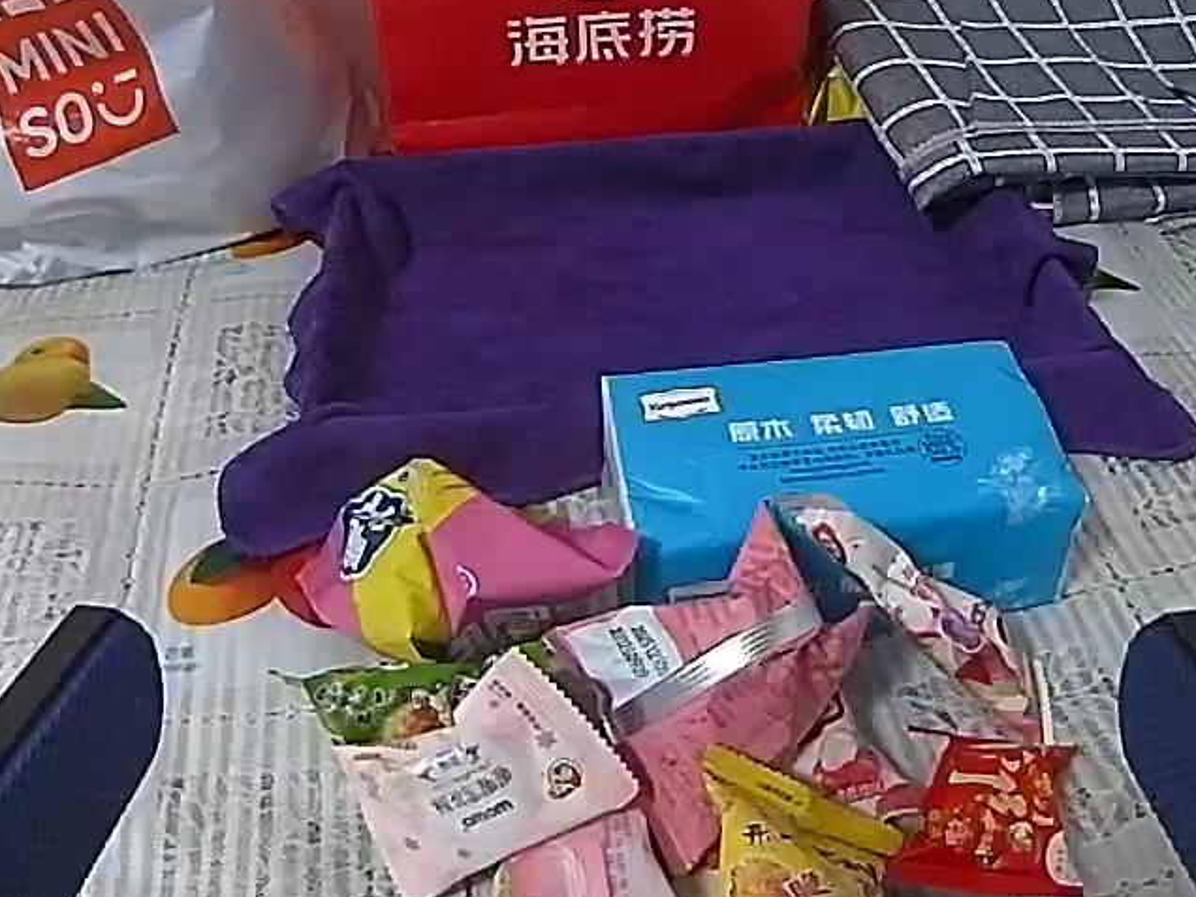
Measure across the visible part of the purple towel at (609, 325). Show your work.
Real size ≈ 34.8 cm
Edges: (292, 359), (1086, 275)
Apparent size = √((1086 - 292)² + (359 - 275)²) = 798 px
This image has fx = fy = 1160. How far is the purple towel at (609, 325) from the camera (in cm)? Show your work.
Distance from the camera = focal length × real size / apparent size = 1160 × 34.8 / 798 = 50.6 cm
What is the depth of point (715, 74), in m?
0.599
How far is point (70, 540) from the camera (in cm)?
41.6
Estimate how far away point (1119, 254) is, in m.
0.569
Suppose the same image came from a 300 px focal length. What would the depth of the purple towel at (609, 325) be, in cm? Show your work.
Distance from the camera = focal length × real size / apparent size = 300 × 34.8 / 798 = 13.1 cm
